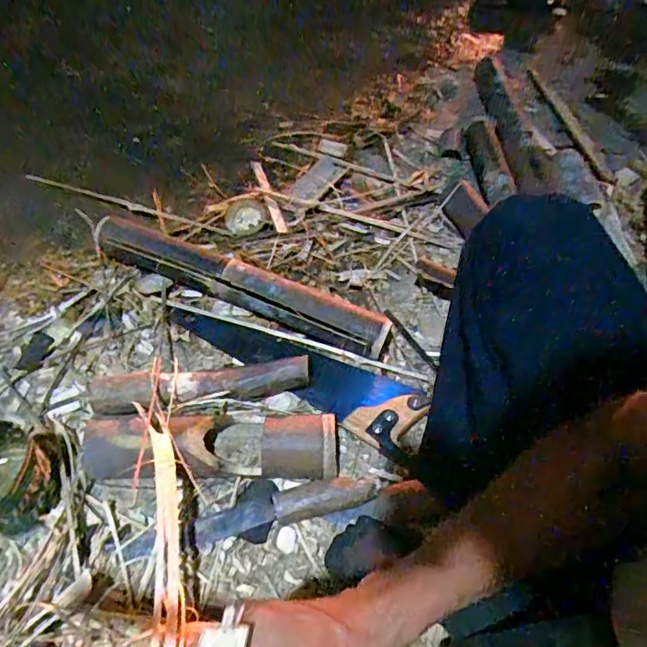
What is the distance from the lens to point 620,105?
0.987 m

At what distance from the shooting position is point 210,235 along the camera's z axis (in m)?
0.872

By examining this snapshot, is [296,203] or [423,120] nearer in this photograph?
[296,203]

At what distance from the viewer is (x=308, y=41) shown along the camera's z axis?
1.021 metres

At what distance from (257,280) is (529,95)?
833mm

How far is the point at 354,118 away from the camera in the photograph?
3.541 ft

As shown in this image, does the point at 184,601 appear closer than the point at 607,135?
Yes

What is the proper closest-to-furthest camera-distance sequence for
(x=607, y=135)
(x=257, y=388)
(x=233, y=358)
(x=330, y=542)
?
(x=330, y=542), (x=257, y=388), (x=233, y=358), (x=607, y=135)

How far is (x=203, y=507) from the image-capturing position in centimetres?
61.4

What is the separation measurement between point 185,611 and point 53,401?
33.3 centimetres

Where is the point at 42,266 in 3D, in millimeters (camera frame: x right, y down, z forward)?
(-450, -91, 810)

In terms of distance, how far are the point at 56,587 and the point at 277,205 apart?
0.645 meters

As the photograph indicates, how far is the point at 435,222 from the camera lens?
0.951 metres

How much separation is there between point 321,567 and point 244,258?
1.543ft

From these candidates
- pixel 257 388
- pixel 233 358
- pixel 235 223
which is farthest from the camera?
pixel 235 223

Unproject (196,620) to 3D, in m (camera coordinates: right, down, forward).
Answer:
(-0.128, 0.301, 0.513)

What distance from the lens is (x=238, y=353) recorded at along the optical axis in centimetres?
75.5

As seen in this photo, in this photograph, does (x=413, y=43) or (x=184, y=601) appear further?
(x=413, y=43)

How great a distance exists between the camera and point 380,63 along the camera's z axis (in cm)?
119.6

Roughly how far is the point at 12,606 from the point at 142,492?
0.542ft

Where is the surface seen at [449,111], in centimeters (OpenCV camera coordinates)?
(27.7, -46.5, 111.2)

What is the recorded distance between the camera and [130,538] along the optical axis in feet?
1.920

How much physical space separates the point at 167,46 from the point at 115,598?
850 mm
